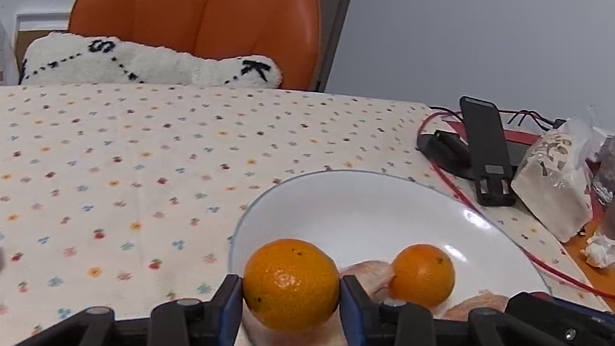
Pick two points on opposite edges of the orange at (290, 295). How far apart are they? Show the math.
True size ≈ 3.4 cm
Edges: (290, 239), (290, 330)
Size in pixels = 330 - 239 = 91 px
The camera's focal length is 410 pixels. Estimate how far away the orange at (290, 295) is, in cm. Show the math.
Depth = focal length * true size / size in pixels = 410 * 3.4 / 91 = 15.3 cm
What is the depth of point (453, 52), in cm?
113.6
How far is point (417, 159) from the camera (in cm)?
42.3
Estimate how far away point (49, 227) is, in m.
0.232
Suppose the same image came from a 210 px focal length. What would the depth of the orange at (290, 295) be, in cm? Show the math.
Depth = focal length * true size / size in pixels = 210 * 3.4 / 91 = 7.8 cm
